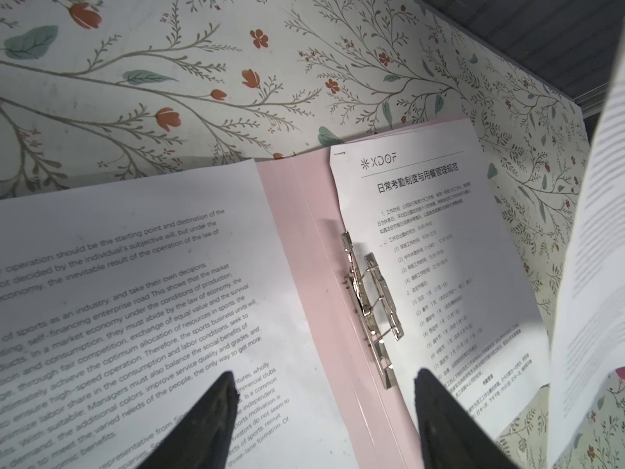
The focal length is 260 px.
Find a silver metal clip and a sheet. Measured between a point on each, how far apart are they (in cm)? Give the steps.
Silver metal clip: pixel (354, 279), depth ≈ 21.8 cm
Sheet: pixel (419, 210), depth ≈ 26.8 cm
Gap in the image plane ≈ 9.2 cm
Depth gap = 26.8 - 21.8 = 5.0 cm
Total distance = sqrt(gap in the image plane^2 + depth gap^2) = sqrt(9.2^2 + 5.0^2) = 10.5 cm
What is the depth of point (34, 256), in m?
0.14
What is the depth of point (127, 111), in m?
0.17
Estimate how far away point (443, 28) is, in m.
0.37
